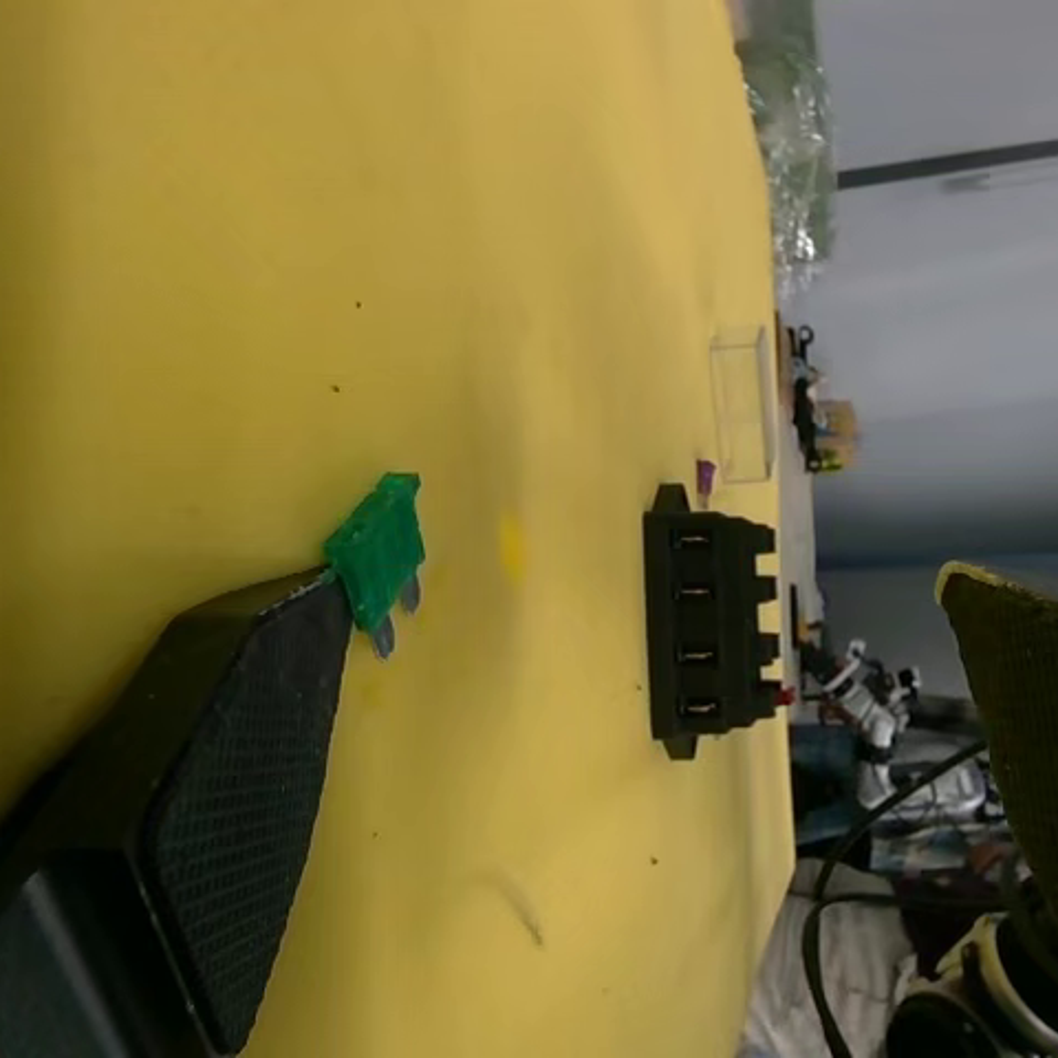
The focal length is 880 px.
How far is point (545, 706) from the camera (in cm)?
16.4
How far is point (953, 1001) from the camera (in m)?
0.40
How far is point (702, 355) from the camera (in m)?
0.36
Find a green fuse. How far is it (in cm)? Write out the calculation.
Pixel: (373, 552)
Opposite edges: (374, 492), (374, 644)
Size in pixels = 644 - 492 = 152 px
True size ≈ 1.9 cm
Distance from the camera = focal length * true size / size in pixels = 880 * 1.9 / 152 = 11.0 cm
